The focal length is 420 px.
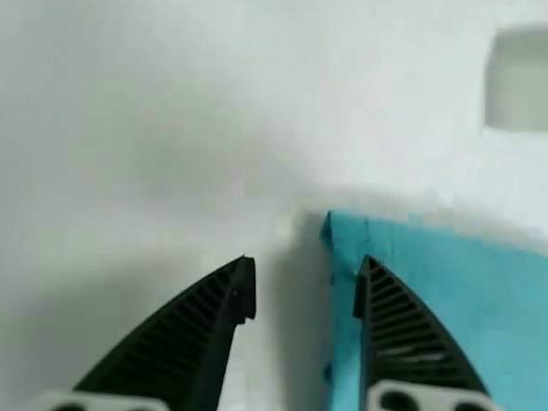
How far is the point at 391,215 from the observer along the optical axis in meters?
0.15

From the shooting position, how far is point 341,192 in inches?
5.89

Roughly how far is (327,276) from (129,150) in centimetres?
8.5

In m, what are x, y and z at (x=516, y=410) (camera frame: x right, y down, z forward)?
(0.090, 0.076, 0.153)

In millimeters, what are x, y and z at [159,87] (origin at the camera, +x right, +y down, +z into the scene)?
(-40, -41, 147)

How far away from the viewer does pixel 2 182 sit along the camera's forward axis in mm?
153

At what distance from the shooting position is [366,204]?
15.0 cm

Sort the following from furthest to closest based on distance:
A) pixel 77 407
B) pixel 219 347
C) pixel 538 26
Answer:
1. pixel 538 26
2. pixel 219 347
3. pixel 77 407

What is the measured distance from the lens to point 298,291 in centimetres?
15.3

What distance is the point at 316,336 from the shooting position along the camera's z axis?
155 millimetres

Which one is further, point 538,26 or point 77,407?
point 538,26

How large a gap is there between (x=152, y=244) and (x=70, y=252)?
3.1 cm

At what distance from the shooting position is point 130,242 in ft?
0.50

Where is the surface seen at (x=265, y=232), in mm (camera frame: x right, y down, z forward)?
(-3, 10, 151)

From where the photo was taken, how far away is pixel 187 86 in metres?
0.15

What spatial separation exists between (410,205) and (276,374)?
8.0cm

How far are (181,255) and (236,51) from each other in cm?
7.5

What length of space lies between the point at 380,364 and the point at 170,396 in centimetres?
4.3

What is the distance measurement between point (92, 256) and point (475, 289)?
0.14 meters

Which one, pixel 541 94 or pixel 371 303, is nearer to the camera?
pixel 371 303

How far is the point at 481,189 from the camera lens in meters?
0.15

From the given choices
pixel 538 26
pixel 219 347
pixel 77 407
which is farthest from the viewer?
pixel 538 26

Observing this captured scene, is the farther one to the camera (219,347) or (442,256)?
(442,256)
